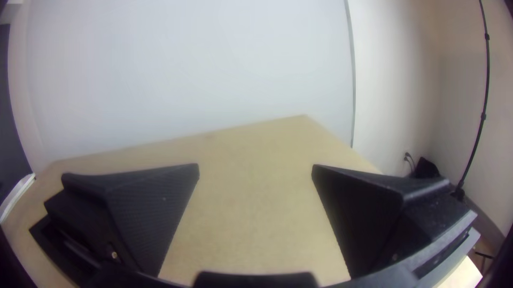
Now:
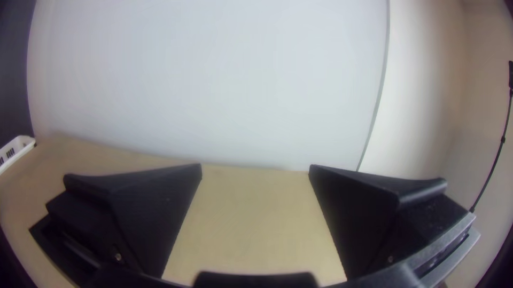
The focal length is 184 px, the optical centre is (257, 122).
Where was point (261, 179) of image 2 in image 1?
[253, 131]
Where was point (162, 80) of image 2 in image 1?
[138, 71]
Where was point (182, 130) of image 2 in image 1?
[168, 114]
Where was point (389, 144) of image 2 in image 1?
[377, 77]
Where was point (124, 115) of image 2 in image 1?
[111, 119]
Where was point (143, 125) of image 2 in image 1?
[130, 122]
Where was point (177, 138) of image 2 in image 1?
[165, 124]
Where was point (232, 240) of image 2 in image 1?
[232, 187]
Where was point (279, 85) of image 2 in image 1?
[248, 41]
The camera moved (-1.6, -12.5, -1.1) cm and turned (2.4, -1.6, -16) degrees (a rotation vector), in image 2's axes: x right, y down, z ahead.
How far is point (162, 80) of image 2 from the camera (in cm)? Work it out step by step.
Same point in image 1: (138, 71)
Lens distortion: too large to triangulate
Estimated depth ~ 58.8 cm
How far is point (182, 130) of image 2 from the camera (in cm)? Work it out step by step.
Same point in image 1: (168, 114)
Lens distortion: too large to triangulate
Estimated depth ~ 65.2 cm
